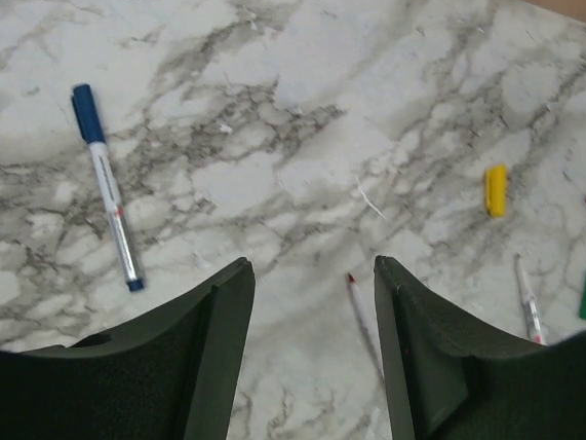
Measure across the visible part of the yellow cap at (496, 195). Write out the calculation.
Physical span: about 4.0 cm
Opposite edges: (496, 166), (496, 216)
Span in the image = 216 - 166 = 50 px
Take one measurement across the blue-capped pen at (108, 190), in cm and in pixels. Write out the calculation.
Physical span: about 14.1 cm
Opposite edges: (78, 86), (137, 291)
Span in the image = sqrt((137 - 78)^2 + (291 - 86)^2) = 213 px
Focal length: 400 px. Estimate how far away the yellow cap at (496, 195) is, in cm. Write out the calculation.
Depth = focal length * physical span / span in the image = 400 * 4.0 / 50 = 32.0 cm
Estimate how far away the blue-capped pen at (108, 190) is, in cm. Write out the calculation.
Depth = focal length * physical span / span in the image = 400 * 14.1 / 213 = 26.5 cm
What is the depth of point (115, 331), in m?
0.081
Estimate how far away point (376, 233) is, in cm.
29.9
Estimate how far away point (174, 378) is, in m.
0.073
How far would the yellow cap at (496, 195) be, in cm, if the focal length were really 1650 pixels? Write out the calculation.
Depth = focal length * physical span / span in the image = 1650 * 4.0 / 50 = 132.0 cm
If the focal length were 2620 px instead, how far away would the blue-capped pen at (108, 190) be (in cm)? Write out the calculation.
Depth = focal length * physical span / span in the image = 2620 * 14.1 / 213 = 173.4 cm
